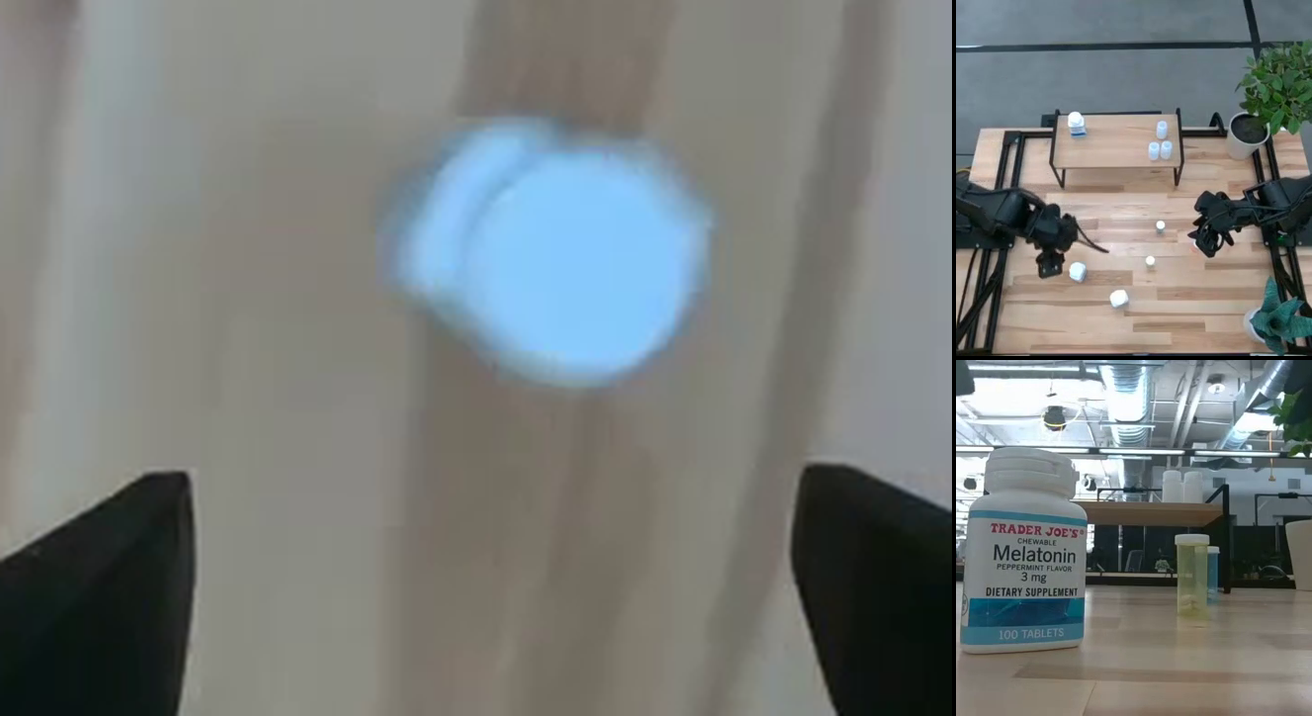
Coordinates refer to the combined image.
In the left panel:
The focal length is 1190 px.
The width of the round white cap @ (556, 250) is 5.7 cm.
